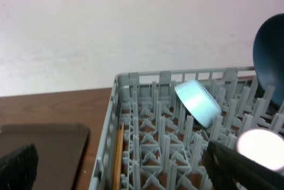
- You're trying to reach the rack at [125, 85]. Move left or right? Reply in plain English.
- To bring the tool in line with the rack at [125, 85], nudge it right.
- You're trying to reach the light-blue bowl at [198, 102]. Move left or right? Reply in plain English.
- To bring the tool in line with the light-blue bowl at [198, 102], nudge it right.
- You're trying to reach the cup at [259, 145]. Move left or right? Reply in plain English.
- To bring the tool in line with the cup at [259, 145], nudge it right.
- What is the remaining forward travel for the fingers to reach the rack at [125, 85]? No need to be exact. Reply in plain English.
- The approach-axis offset between the TCP and the rack at [125, 85] is 42 centimetres.
